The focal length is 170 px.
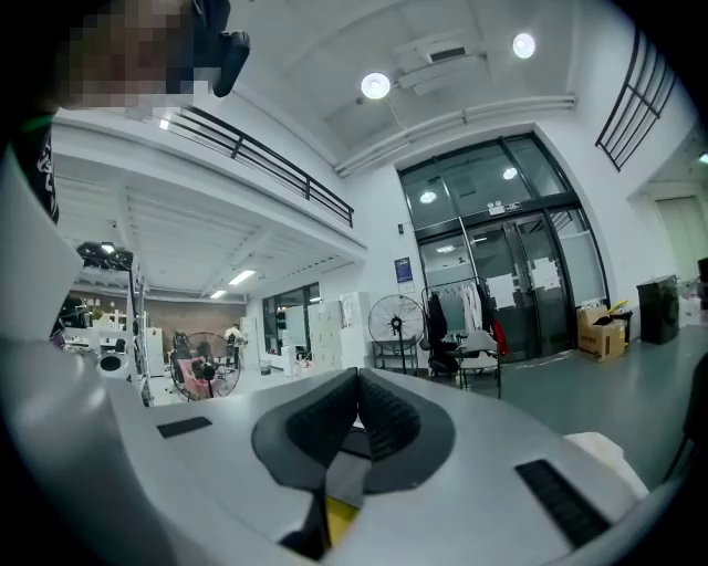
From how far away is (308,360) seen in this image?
14.067 ft

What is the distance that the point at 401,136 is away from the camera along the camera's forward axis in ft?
9.673

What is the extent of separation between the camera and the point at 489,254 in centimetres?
262.9

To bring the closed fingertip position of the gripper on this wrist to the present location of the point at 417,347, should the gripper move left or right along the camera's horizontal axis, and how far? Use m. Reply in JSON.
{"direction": "right", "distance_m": 1.119}

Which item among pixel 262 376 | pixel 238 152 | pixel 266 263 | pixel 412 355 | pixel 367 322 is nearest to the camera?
pixel 238 152

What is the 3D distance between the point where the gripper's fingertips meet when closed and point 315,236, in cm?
249.4

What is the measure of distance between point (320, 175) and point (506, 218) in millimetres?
3974

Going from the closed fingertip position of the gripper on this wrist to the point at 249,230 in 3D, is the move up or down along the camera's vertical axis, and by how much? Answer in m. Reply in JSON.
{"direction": "up", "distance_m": 0.955}

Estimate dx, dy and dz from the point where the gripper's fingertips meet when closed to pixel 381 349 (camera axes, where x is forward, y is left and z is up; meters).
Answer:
(3.080, -0.478, -1.222)

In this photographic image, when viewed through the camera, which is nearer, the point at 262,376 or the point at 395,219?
the point at 395,219

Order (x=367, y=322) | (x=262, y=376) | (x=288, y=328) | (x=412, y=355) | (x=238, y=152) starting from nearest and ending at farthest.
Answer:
(x=238, y=152) < (x=412, y=355) < (x=367, y=322) < (x=262, y=376) < (x=288, y=328)

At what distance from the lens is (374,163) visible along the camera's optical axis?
373.6cm

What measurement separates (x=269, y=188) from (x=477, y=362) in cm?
339.2

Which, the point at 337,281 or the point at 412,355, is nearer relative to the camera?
the point at 412,355

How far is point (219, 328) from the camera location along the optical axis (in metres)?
5.258

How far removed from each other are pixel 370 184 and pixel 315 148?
1583mm

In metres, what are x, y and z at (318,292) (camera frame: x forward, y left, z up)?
(4.735, 1.136, -0.186)

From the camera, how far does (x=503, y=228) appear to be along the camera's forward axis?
97.50 inches

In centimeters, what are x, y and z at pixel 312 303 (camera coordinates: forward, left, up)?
(480.1, 132.2, -51.6)

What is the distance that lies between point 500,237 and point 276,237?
412.2cm

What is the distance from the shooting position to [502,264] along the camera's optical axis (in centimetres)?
248.5

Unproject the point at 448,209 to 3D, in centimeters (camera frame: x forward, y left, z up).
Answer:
(309.3, -192.5, 162.0)

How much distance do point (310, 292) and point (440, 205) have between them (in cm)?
412.7

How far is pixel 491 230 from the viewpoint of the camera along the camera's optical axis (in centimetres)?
261.4

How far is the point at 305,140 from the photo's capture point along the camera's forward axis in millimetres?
3012

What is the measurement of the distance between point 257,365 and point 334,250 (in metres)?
5.675

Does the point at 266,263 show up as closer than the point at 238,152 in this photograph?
No
